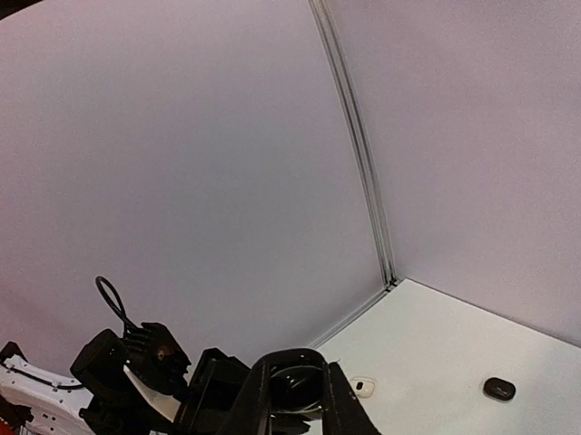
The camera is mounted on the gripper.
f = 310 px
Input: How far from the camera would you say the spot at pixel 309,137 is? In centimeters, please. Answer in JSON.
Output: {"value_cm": 68.8}
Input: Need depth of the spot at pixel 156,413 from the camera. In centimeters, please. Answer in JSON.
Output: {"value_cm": 22.8}
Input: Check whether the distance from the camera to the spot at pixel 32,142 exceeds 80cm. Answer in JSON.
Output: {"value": false}
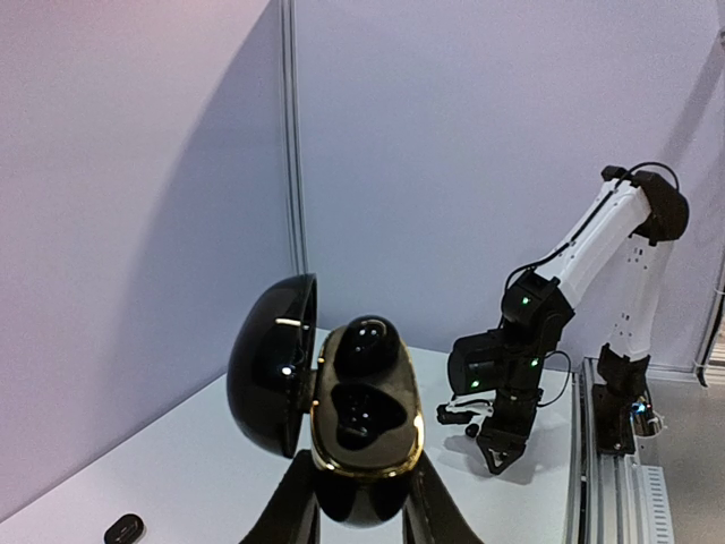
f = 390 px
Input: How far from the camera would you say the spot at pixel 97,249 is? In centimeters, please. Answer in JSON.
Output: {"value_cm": 51.8}
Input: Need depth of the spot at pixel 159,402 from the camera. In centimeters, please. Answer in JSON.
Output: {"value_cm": 64.8}
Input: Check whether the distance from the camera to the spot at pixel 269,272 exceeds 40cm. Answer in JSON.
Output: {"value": true}
